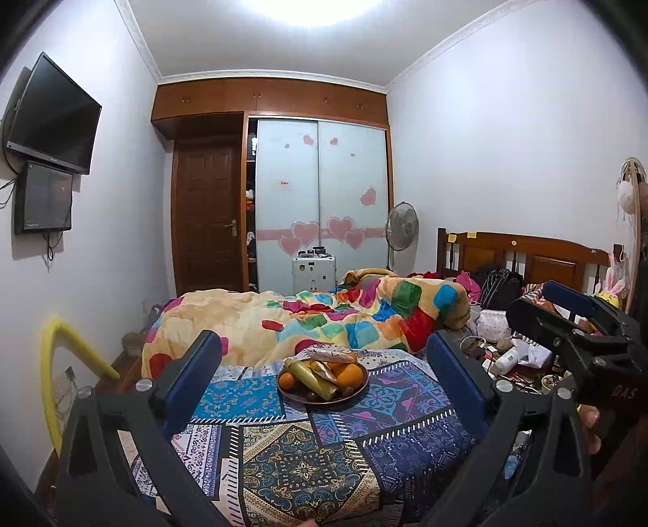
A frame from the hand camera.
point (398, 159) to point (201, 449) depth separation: 208 cm
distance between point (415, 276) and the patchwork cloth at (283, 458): 158 cm
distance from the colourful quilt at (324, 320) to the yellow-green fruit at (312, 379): 51 cm
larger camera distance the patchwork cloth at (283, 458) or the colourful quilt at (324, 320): the colourful quilt
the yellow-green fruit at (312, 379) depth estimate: 43 cm
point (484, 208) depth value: 141 cm
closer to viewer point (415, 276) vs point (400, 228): point (415, 276)
